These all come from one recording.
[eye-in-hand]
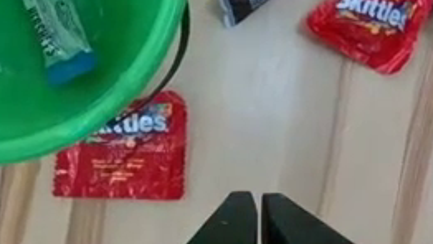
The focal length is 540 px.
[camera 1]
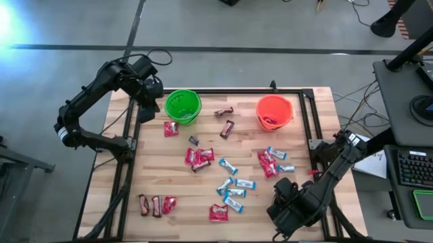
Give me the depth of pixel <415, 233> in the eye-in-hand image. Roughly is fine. roughly 381 mm
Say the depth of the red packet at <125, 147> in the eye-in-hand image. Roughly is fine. roughly 341 mm
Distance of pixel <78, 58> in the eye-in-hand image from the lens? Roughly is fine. roughly 322 mm
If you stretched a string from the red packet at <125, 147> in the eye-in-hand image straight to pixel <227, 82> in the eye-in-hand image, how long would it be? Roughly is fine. roughly 80 mm
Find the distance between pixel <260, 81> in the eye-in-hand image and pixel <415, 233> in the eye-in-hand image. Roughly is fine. roughly 156 mm
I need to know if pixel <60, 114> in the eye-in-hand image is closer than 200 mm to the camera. nope
